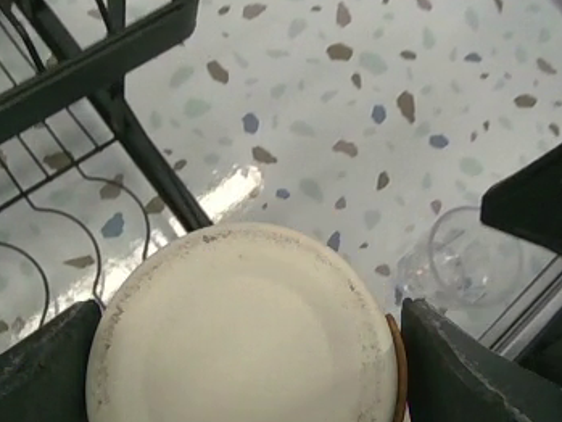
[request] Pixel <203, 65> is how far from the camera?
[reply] 45.7cm
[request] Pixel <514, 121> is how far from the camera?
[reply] 50.4cm
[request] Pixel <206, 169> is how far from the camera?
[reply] 43.5cm
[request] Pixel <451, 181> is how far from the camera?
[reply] 47.5cm
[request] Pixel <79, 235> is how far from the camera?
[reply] 40.3cm
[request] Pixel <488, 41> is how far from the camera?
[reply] 52.2cm
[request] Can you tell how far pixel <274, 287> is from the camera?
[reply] 12.8cm
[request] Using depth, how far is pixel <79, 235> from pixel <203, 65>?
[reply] 15.2cm
